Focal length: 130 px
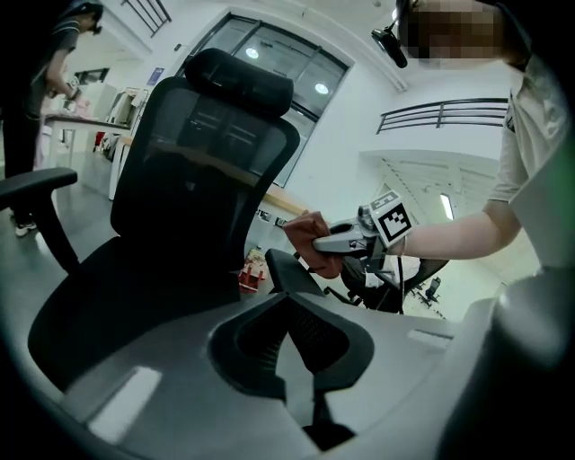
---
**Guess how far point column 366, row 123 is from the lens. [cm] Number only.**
247

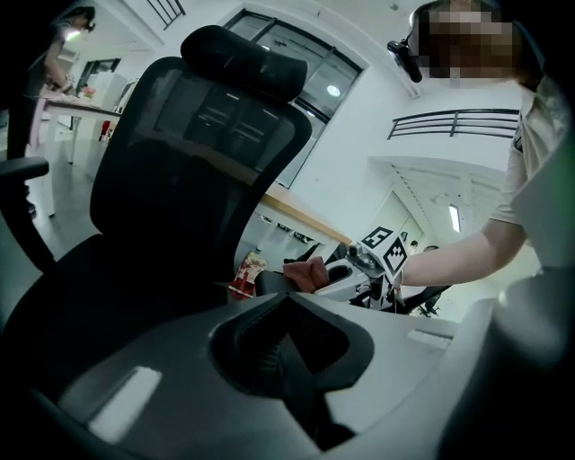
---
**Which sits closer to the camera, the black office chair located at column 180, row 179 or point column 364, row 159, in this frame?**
black office chair located at column 180, row 179

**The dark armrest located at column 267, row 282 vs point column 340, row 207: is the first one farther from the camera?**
no

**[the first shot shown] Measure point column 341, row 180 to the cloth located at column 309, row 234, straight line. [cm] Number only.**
312

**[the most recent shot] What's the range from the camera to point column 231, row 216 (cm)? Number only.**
32

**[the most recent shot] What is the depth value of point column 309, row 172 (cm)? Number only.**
265

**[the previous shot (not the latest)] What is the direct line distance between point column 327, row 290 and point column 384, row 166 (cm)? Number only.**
356

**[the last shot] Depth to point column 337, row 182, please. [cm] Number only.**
278

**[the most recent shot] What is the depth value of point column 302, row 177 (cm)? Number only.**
267

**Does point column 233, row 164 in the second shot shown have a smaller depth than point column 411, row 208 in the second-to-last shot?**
yes

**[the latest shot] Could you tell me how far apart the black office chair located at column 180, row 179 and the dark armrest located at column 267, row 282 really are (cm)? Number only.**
29

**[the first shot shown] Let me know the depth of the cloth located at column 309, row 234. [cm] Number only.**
28

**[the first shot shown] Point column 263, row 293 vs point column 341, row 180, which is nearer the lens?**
point column 263, row 293

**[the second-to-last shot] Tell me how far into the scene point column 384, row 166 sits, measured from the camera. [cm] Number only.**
299

